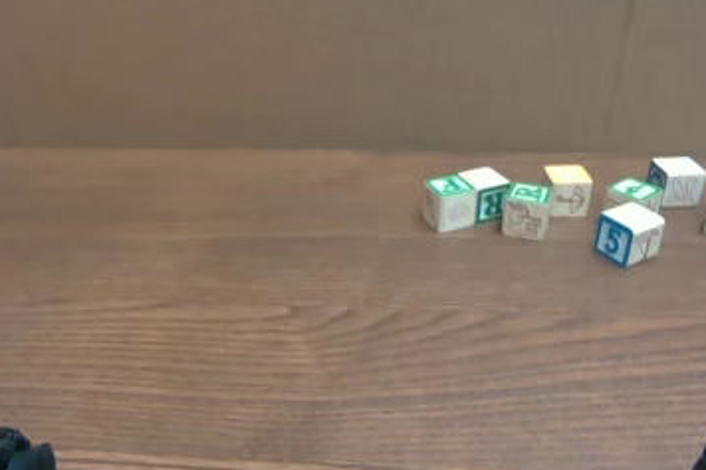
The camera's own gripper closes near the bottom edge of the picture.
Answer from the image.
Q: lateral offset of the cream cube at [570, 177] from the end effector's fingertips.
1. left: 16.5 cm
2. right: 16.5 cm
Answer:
2
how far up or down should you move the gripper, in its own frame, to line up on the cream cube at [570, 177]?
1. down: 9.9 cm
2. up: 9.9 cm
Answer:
1
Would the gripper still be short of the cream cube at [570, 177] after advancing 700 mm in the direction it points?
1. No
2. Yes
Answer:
1
